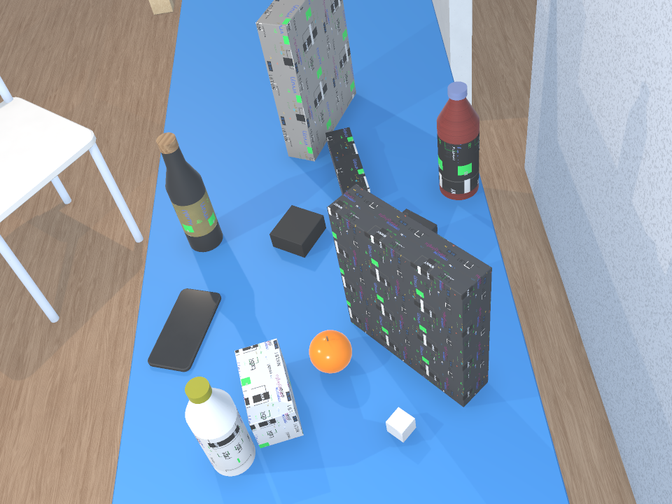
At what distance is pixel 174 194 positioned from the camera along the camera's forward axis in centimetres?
118.5

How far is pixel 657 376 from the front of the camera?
4.872ft

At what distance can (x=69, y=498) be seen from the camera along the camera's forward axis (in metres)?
1.949

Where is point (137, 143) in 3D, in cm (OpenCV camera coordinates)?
(-76.2, -41.6, 286.8)

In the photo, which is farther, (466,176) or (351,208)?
(466,176)

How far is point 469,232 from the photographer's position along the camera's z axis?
1.235m

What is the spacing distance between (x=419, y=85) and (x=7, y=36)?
274.0 centimetres

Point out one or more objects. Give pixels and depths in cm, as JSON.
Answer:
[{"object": "cube", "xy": [400, 424], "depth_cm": 99.6}, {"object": "bottle", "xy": [218, 428], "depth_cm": 91.6}]

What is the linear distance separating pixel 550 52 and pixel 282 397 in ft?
4.471

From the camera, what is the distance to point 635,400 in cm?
164.9

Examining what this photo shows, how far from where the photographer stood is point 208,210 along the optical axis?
123.3 cm

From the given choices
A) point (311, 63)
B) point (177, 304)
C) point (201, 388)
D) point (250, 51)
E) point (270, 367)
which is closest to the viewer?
point (201, 388)

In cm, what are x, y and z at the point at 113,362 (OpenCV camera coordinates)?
(-65.9, 32.9, 221.2)

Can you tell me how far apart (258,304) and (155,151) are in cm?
178.2

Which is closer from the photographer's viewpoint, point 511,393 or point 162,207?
point 511,393

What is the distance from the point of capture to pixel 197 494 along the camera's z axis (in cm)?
100.1

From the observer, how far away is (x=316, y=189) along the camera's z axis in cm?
135.0

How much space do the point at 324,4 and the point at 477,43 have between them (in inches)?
72.52
